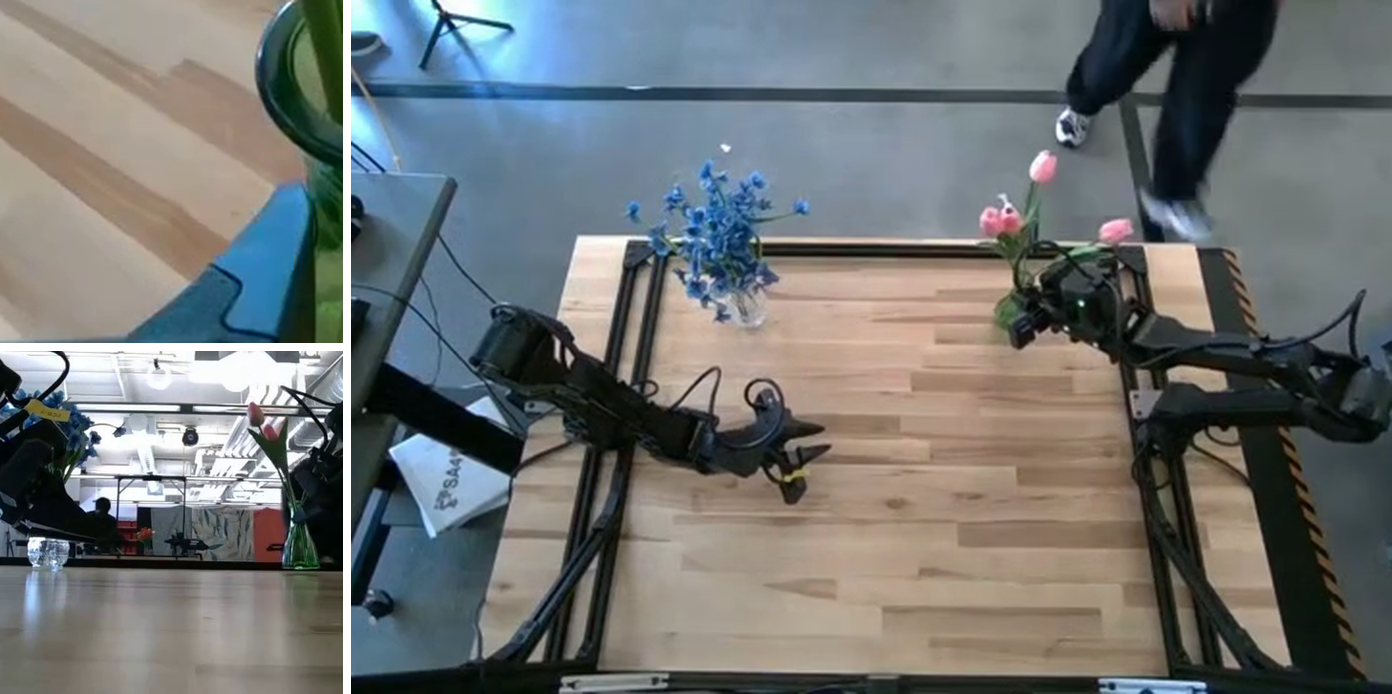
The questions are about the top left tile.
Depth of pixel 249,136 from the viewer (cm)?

25.2

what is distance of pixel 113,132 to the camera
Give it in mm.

268

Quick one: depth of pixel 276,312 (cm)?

6.6

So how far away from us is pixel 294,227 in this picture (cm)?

8.7

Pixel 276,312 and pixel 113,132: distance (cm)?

20.7

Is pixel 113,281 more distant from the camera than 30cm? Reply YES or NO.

NO

